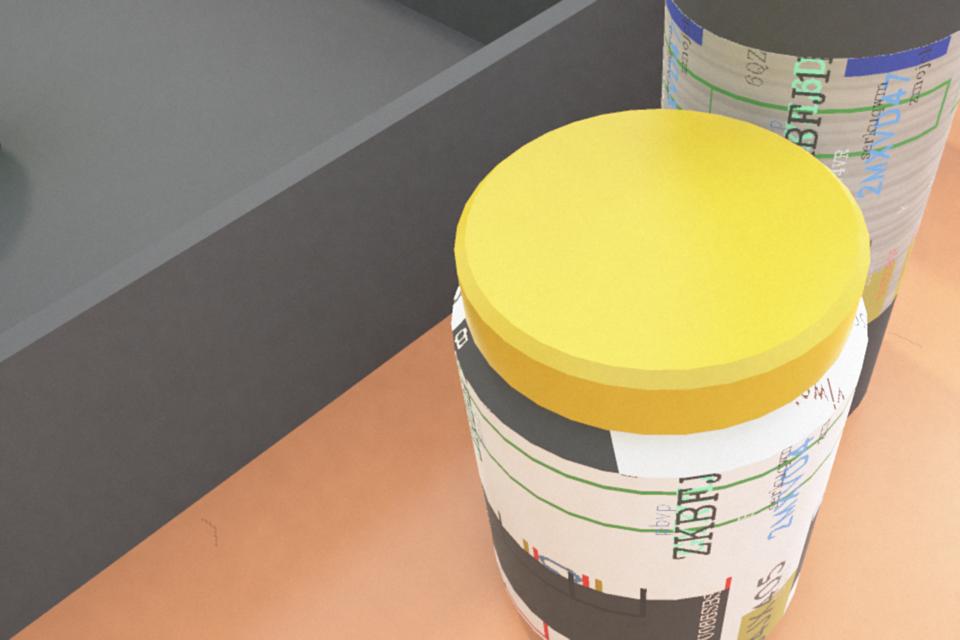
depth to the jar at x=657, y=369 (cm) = 13.1
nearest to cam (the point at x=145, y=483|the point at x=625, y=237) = point at x=625, y=237
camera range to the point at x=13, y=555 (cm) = 21.8
